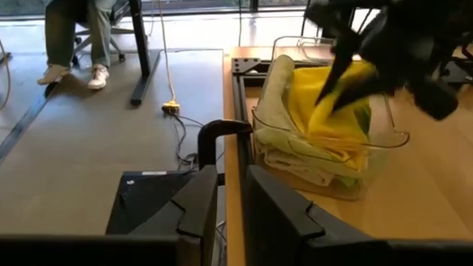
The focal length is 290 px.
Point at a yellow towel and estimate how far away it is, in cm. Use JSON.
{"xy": [332, 130], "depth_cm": 34.8}
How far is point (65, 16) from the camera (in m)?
2.095
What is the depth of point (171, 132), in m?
1.741
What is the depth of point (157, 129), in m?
1.766
